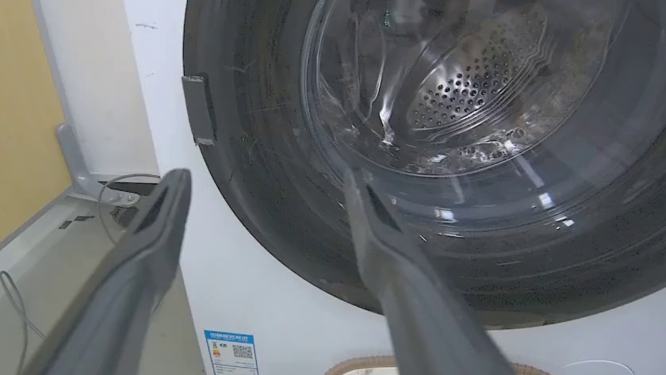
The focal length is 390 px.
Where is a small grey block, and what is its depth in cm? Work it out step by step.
Location: (197, 111)
Edge pixels: (193, 75), (205, 146)
Apparent size = √((205 - 193)² + (146 - 75)²) = 72 px
Real size ≈ 6.2 cm
Distance from the camera = focal length · real size / apparent size = 390 · 6.2 / 72 = 33.6 cm
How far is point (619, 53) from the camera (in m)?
0.33
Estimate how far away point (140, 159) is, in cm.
108.6
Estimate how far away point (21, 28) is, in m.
0.87
